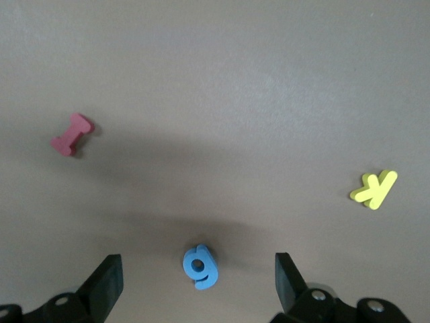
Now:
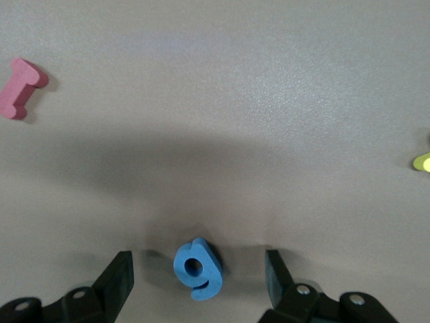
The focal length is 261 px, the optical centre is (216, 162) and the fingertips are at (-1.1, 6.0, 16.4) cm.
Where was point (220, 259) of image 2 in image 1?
[217, 258]
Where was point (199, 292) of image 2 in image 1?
[201, 283]
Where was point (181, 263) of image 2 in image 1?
[189, 262]
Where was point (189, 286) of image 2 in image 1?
[194, 279]
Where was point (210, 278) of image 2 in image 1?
[209, 273]
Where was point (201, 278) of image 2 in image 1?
[202, 273]
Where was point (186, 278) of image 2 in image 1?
[192, 273]
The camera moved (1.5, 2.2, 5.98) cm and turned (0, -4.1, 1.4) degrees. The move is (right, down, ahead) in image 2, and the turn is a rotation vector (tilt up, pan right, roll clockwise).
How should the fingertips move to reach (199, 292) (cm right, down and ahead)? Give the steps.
Same point in image 1: (201, 283)
Lens distortion: small
Corrected for the turn = (201, 283) rotated by (0, 4.1, -1.4) degrees = (223, 283)
Shift in x = 223 - 199 = 24 px
Pixels from centre = 223 - 216 = 7 px
Depth = (focal length * move right - pixels from centre * move ahead) / shift = (261 * 1.5 - 7 * 5.98) / 24 = (391.5 - 41.86) / 24 = 349.64 / 24 = 14.6 cm
Right of the camera = (x - centre x) * depth / focal length = (199 - 216) * 14.6 / 261 = -1.0 cm
Down from the camera = (y - centre y) * depth / focal length = (292 - 162) * 14.6 / 261 = 7.3 cm
From the fingertips = (right, down, depth) - fingertips = (-1.0, 7.3, 14.6) - (-1.1, 6.0, 16.4) = (0.1, 1.3, -1.8) cm
Between the fingers? maybe
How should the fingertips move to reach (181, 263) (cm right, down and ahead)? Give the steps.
Same point in image 1: (189, 262)
Lens distortion: small
Corrected for the turn = (189, 262) rotated by (0, 4.1, -1.4) degrees = (210, 262)
Shift in x = 210 - 181 = 29 px
Pixels from centre = 210 - 216 = -6 px
Depth = (focal length * move right - pixels from centre * move ahead) / shift = (261 * 1.5 - (-6) * 5.98) / 29 = (391.5 - (-35.88)) / 29 = 427.38 / 29 = 14.7 cm
Right of the camera = (x - centre x) * depth / focal length = (181 - 216) * 14.7 / 261 = -2.0 cm
Down from the camera = (y - centre y) * depth / focal length = (263 - 162) * 14.7 / 261 = 5.7 cm
From the fingertips = (right, down, depth) - fingertips = (-2.0, 5.7, 14.7) - (-1.1, 6.0, 16.4) = (-0.9, -0.3, -1.7) cm
Between the fingers? yes
